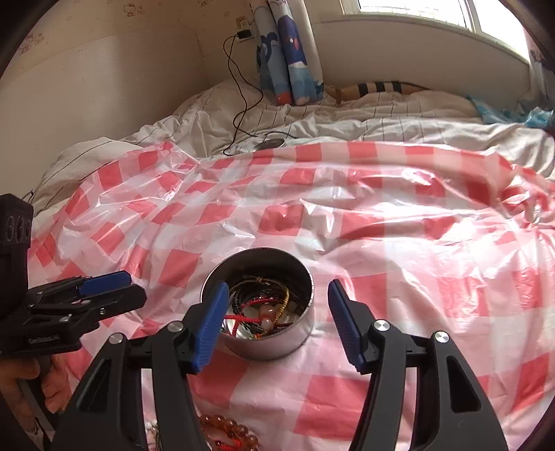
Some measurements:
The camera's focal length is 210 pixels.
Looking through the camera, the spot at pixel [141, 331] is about 20.0 centimetres away.
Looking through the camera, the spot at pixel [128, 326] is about 21.8 centimetres away.
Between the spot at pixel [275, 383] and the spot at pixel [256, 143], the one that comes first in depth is the spot at pixel [275, 383].
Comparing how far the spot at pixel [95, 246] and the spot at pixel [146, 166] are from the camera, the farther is the spot at pixel [146, 166].
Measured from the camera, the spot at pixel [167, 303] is 23.1 centimetres away.
